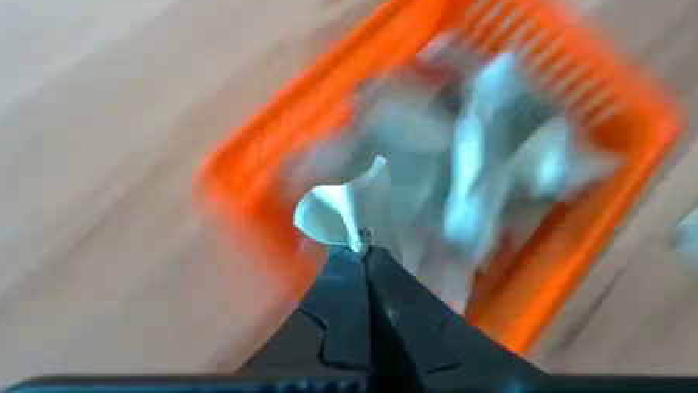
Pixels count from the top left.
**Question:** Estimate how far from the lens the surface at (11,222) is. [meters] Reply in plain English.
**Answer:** Approximately 0.186 meters.

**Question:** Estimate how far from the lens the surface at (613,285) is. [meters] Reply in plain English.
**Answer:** Approximately 0.236 meters.

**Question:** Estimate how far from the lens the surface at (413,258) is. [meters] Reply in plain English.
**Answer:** Approximately 0.175 meters.

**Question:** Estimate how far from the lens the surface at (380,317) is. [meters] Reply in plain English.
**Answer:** Approximately 0.082 meters.

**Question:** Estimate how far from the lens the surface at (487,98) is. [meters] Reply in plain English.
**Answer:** Approximately 0.190 meters.

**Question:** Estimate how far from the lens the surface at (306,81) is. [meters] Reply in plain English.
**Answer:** Approximately 0.166 meters.

